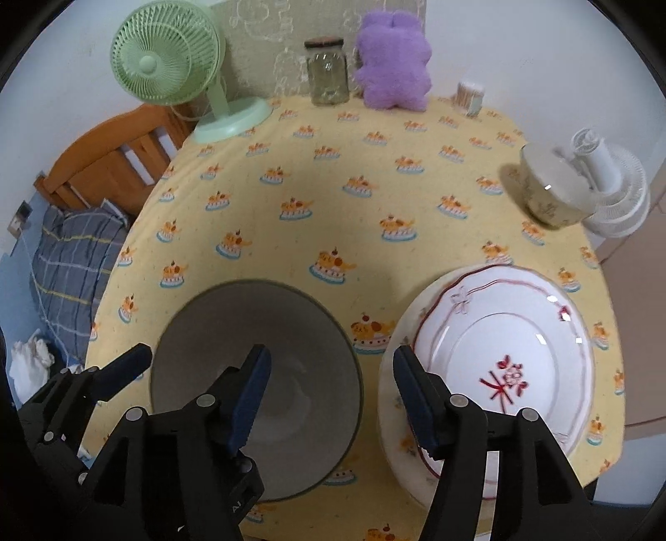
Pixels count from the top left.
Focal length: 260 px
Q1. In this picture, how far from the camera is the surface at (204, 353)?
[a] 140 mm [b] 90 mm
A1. [a] 140 mm

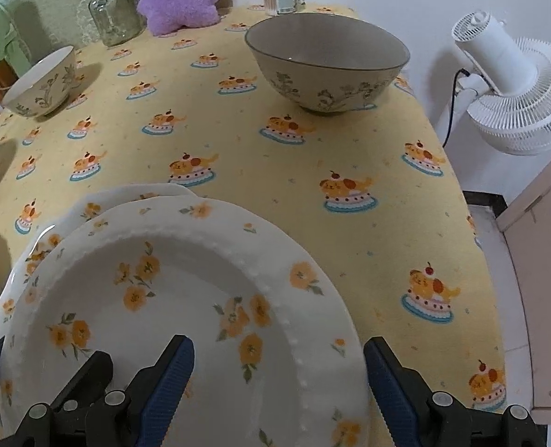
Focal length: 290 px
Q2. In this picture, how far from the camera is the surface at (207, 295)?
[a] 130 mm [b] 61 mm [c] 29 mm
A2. [a] 130 mm

